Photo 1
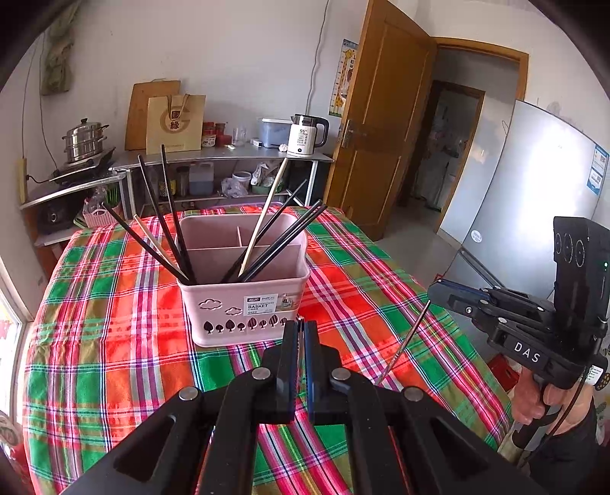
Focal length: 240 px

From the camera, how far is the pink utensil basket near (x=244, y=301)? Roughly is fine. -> 25cm.
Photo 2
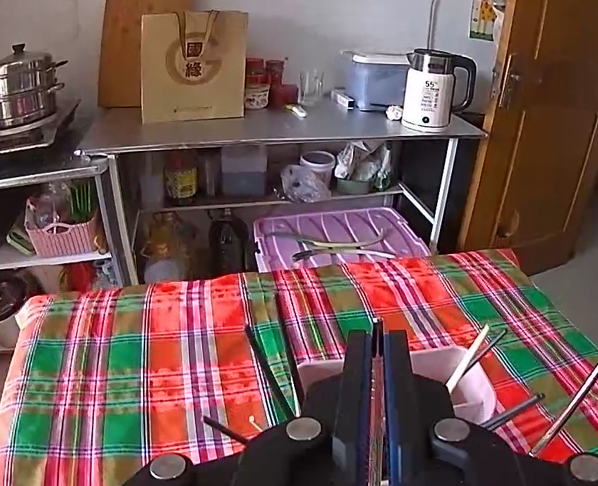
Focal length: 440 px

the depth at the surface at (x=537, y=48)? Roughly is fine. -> 117cm.
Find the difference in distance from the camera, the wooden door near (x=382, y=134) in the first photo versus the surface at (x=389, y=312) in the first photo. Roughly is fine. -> 94cm.
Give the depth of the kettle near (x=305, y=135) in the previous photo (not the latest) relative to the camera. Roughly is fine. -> 110cm.
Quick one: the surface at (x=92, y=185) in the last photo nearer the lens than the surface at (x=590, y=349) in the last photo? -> No.
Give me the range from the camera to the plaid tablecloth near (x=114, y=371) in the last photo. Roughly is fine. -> 48cm.
